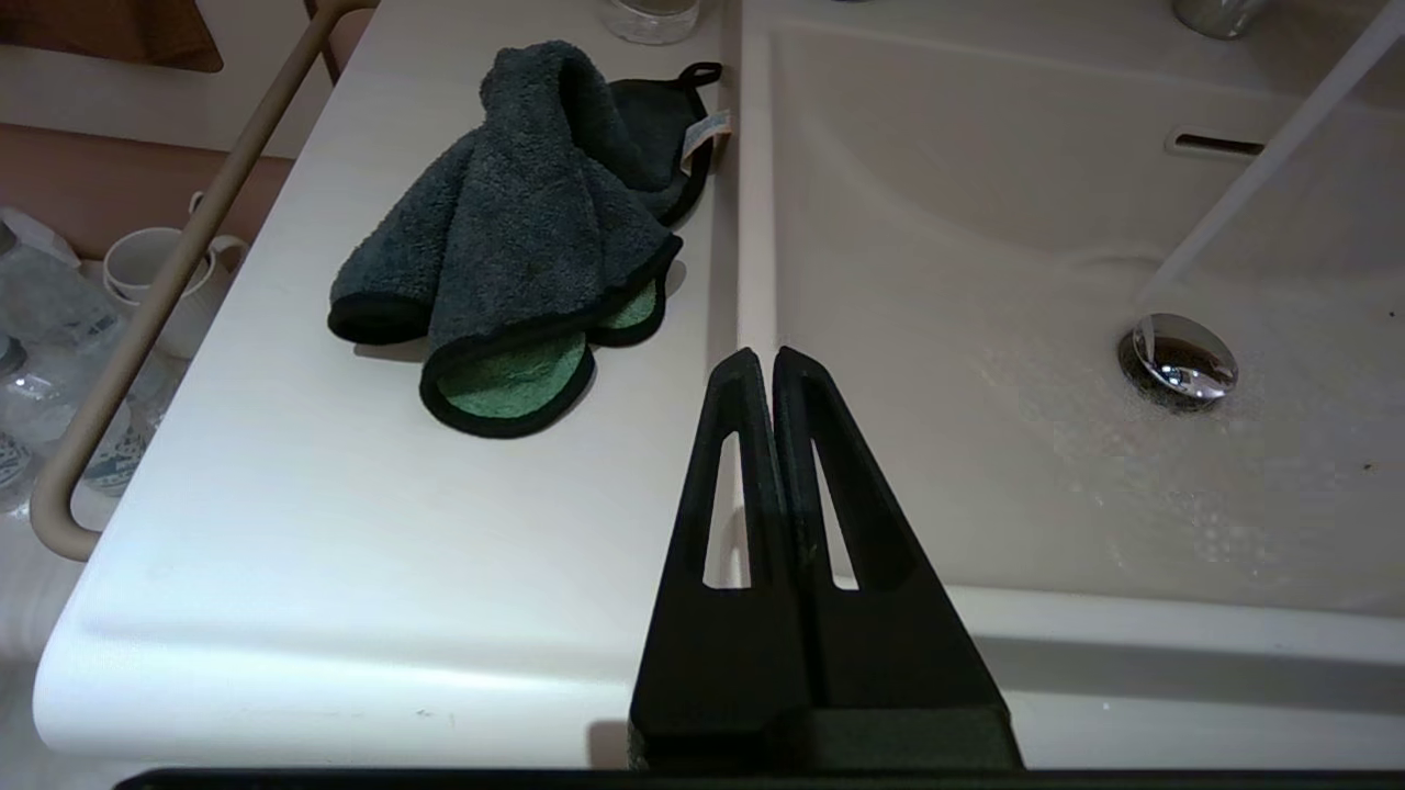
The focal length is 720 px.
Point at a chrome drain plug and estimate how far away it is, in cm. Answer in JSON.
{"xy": [1178, 363], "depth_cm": 42.6}
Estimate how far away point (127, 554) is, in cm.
26.1
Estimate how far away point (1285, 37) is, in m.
0.468
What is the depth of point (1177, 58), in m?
0.438
